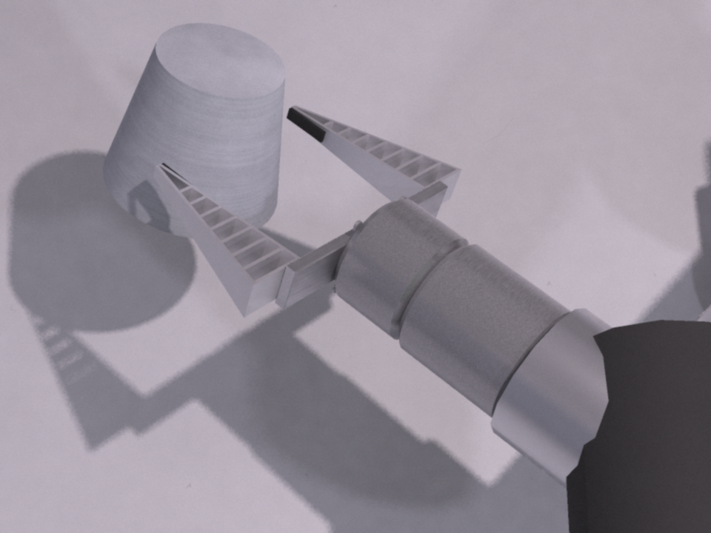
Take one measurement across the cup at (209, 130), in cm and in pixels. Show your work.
Physical size ≈ 7.9 cm
Endpoints: (119, 125), (281, 135)
Apparent size = √((281 − 119)² + (135 − 125)²) = 162 px
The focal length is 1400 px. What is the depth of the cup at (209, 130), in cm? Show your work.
Distance from the camera = focal length × physical size ÷ apparent size = 1400 × 7.9 ÷ 162 = 68.3 cm
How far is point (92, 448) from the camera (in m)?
0.792
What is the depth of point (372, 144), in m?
0.719
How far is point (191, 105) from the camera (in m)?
0.653
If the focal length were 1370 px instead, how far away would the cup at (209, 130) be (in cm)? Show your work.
Distance from the camera = focal length × physical size ÷ apparent size = 1370 × 7.9 ÷ 162 = 66.8 cm
